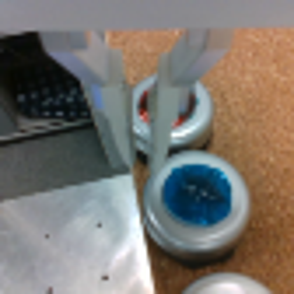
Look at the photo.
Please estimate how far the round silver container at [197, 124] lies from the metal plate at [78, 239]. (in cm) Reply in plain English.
It comes to 50.4 cm.
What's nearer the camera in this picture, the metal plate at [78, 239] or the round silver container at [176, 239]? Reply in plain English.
Looks like the round silver container.
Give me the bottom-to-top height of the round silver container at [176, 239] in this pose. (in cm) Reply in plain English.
It stands 4.1 cm high.
